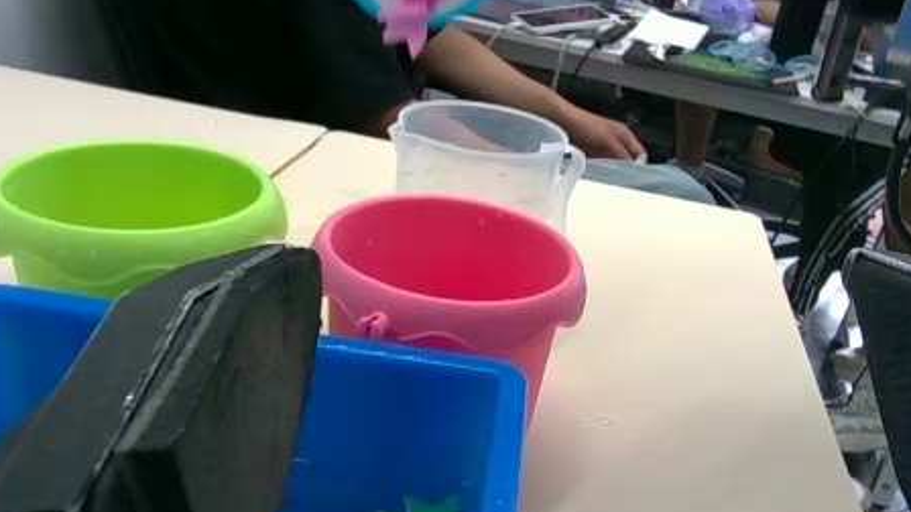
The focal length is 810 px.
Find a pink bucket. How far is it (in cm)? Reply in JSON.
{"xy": [432, 273], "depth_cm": 41.4}
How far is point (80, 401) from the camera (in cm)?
6.0
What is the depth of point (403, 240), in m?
0.399
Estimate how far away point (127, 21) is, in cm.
99.5
